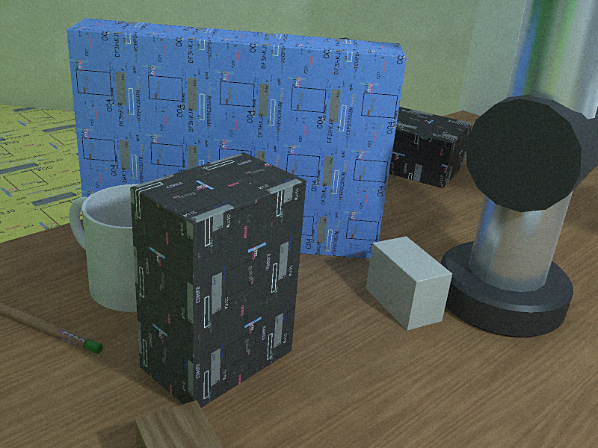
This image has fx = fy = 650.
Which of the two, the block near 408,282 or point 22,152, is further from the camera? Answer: Point 22,152
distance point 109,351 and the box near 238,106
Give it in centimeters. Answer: 25.3 cm
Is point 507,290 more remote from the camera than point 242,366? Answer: Yes
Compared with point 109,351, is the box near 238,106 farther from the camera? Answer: Yes
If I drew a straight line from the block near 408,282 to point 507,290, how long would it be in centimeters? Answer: 9.7 cm
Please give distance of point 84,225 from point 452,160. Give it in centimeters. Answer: 51.0 cm
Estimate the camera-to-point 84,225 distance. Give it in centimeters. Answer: 56.2 cm
